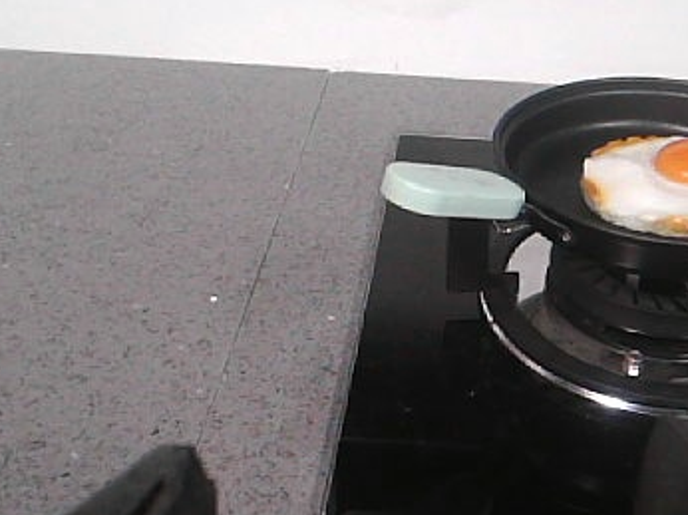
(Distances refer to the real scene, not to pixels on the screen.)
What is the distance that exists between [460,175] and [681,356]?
0.142 m

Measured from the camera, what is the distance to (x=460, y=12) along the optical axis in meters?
0.702

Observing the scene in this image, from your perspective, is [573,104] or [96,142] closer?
[573,104]

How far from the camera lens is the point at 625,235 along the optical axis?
39.1cm

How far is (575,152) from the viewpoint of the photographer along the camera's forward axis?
1.622 ft

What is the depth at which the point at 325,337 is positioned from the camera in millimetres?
484

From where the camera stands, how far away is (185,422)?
43.8cm

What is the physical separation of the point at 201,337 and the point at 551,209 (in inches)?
7.30

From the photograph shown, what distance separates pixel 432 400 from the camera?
0.440 metres

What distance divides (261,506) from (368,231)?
20.7 centimetres

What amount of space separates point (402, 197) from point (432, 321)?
0.448 ft

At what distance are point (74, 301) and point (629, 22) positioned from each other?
16.69 inches

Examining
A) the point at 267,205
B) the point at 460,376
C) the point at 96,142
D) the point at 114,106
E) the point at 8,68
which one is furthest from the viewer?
the point at 8,68

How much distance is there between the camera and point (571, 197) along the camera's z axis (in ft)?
1.493

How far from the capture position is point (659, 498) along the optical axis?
0.114 meters

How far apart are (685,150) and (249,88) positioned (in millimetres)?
348

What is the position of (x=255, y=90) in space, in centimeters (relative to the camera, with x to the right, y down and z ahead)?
(-6.2, -11.9, 71.4)

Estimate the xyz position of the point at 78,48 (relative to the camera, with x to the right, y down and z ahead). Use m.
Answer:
(-0.196, -0.155, 0.764)

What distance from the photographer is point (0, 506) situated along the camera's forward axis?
40.3cm

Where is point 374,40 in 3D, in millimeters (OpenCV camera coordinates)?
(23, -159, 724)

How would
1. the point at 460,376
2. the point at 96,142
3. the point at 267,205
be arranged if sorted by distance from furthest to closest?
the point at 96,142 → the point at 267,205 → the point at 460,376

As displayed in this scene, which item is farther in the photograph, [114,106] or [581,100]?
[114,106]

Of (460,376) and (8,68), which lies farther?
(8,68)
